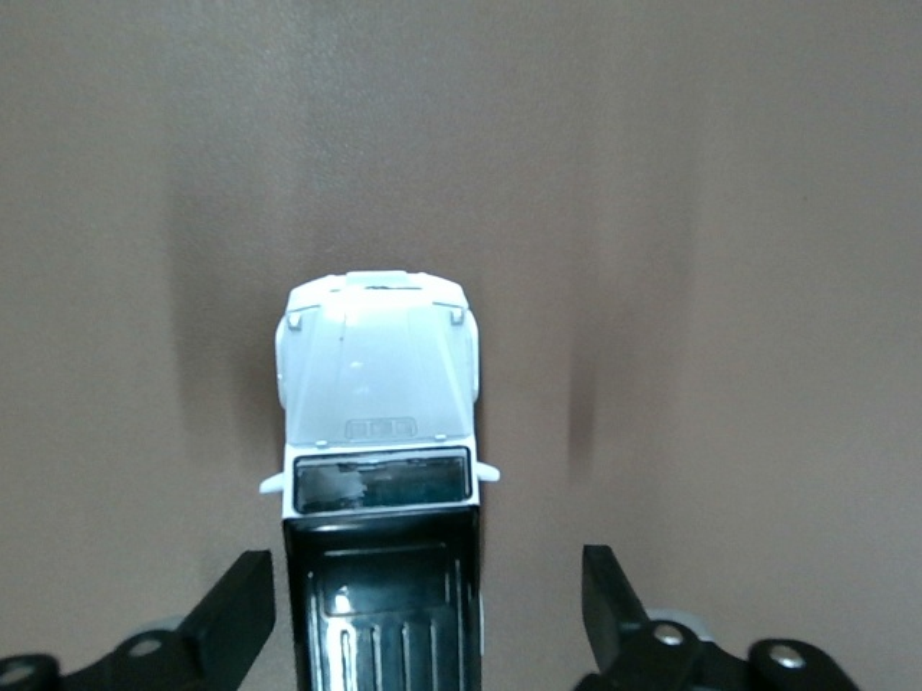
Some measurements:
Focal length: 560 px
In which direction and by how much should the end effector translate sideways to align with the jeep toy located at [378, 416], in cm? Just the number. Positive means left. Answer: +1
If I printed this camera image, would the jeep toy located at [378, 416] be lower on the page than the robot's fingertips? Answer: no
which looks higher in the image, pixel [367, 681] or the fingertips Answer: the fingertips
